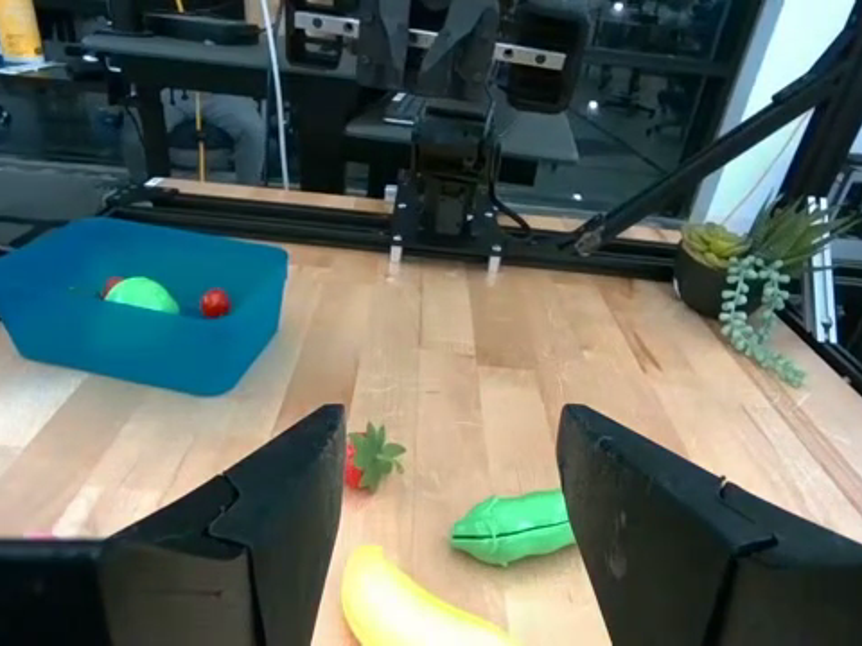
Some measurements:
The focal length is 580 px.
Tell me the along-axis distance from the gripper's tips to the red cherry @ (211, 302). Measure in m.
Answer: About 0.360 meters, forward only.
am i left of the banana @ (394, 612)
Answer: No
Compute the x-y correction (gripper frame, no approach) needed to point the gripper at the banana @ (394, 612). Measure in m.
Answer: Aligning the claw with the banana @ (394, 612) in the gripper's frame takes 0.014 meters left and 0.143 meters down.
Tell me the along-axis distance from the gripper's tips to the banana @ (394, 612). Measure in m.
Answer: I'd say 0.095 meters.
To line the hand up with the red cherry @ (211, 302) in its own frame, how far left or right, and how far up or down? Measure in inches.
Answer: The sideways and vertical offset from the gripper's axis to the red cherry @ (211, 302) is 6.7 inches left and 3.4 inches down.
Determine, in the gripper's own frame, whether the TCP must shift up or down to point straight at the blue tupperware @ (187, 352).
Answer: To aim directly at the blue tupperware @ (187, 352), the end effector must shift, in its own frame, down.
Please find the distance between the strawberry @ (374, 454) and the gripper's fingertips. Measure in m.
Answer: Around 0.232 meters to the strawberry @ (374, 454).
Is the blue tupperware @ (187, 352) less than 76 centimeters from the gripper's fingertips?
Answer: Yes
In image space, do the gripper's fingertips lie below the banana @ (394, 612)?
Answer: No.
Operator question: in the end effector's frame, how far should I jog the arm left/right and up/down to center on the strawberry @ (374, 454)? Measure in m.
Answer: To center the strawberry @ (374, 454) on the tool axis, the gripper moves 0.027 meters left and 0.127 meters down.
